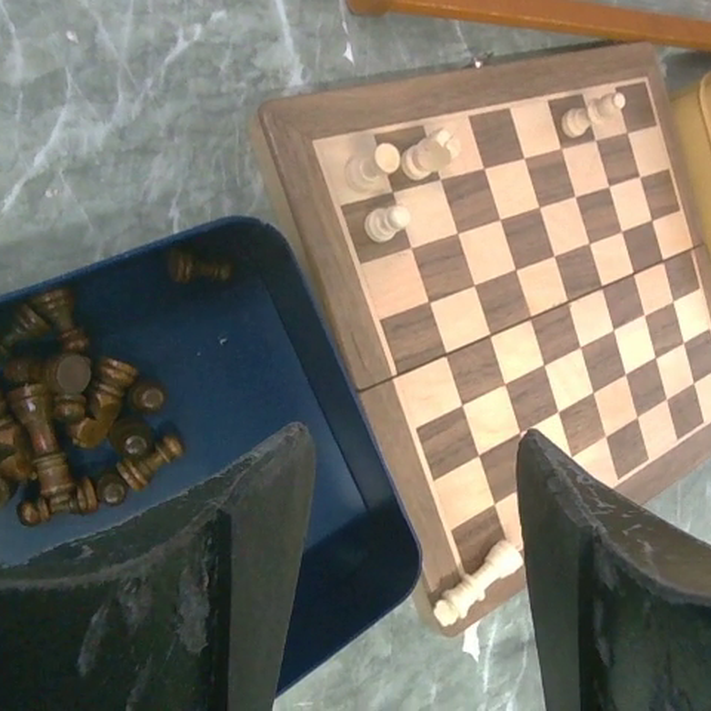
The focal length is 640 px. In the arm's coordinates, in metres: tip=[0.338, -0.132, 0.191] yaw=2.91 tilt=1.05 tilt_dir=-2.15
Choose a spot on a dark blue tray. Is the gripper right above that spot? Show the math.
Dark blue tray: pixel (230, 339)
Going straight down, the gripper lands at: (230, 416)
Gap right in the image ≈ -0.001 m
Gap up in the image ≈ 0.037 m
Image right, in the arm's axes = (cos(yaw), sin(yaw)) = (cos(2.91), sin(2.91)) = (-0.973, 0.230)
Image up, in the arm's axes = (-sin(yaw), cos(yaw)) = (-0.230, -0.973)
Move = gap right × image right + gap up × image up = -0.001 × (-0.973, 0.230) + 0.037 × (-0.230, -0.973) = (-0.008, -0.036) m
Target = tip + move = (0.338, -0.132) + (-0.008, -0.036) = (0.330, -0.168) m
Distance to move = √((-0.008)² + (-0.036)²) = 0.037 m
Lined up (within 0.02 m)? 0.037 ≥ 0.02, so no
